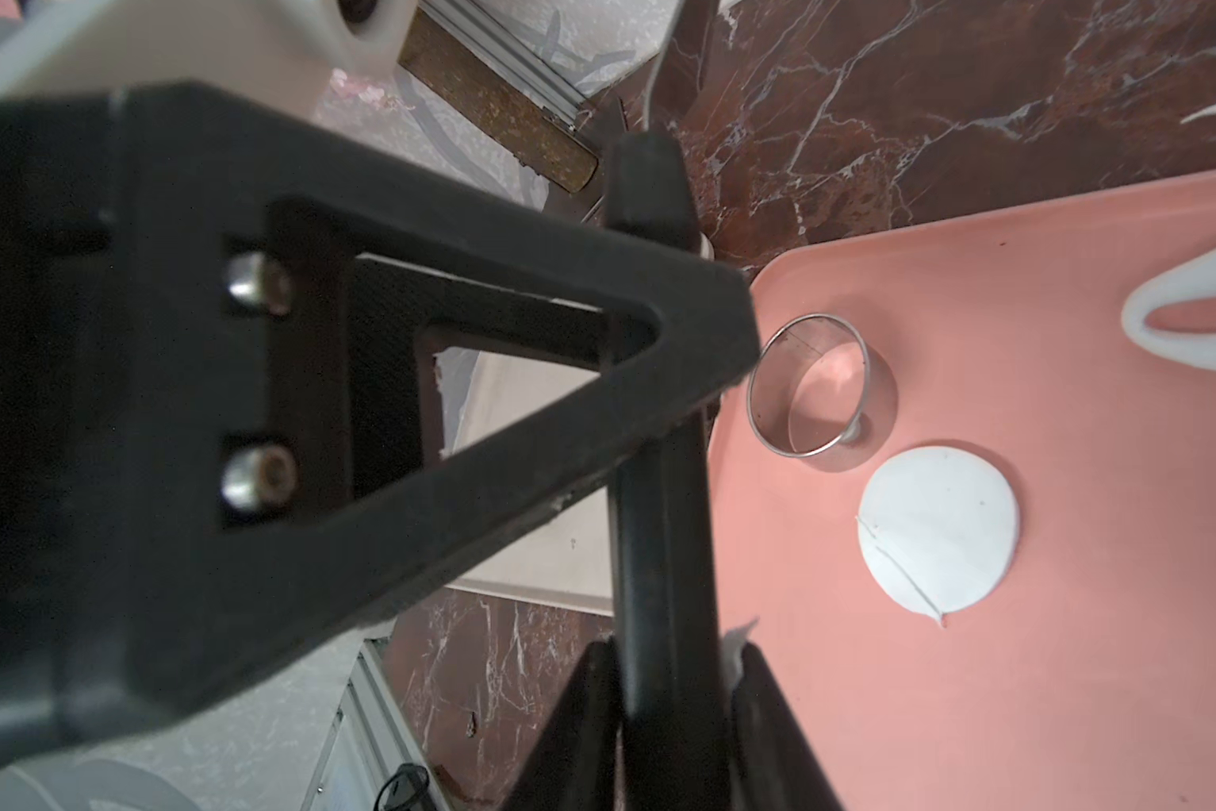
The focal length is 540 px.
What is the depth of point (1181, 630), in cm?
17.1
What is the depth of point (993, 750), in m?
0.194
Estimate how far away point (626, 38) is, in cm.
67.0
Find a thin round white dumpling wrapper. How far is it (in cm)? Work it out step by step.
Pixel: (936, 526)
Edge pixels: (909, 609), (962, 450)
Apparent size = √((962 − 909)² + (609 − 450)²) = 168 px
Real size ≈ 6.7 cm
Distance = focal length × real size ÷ apparent size = 540 × 6.7 ÷ 168 = 21.5 cm
